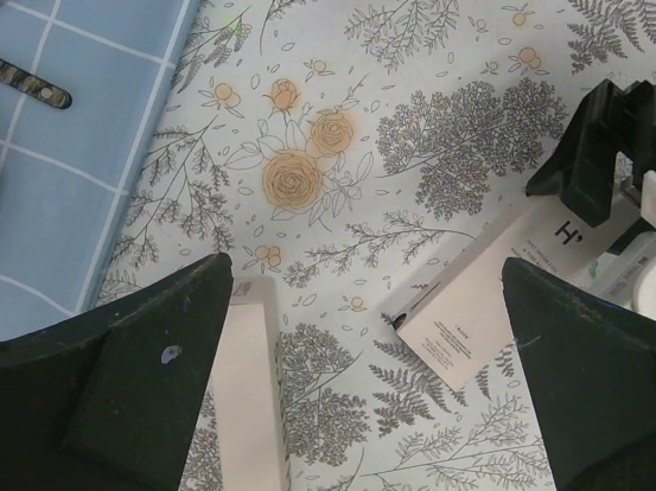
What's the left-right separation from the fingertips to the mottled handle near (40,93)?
About 19.9 centimetres left, I think.
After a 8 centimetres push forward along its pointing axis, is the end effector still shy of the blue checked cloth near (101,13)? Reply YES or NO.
YES
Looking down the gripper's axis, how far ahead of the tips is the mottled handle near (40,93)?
Close to 15.0 centimetres.
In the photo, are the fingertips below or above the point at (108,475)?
The fingertips appear above the point at (108,475) in the photo.
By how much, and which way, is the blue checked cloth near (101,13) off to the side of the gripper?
It's 16.5 centimetres left.
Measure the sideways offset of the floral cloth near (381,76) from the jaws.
0.7 centimetres right, approximately.
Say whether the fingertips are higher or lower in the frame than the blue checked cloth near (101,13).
In the frame, the fingertips appear lower than the blue checked cloth near (101,13).
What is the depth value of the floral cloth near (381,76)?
Approximately 30.5 centimetres.
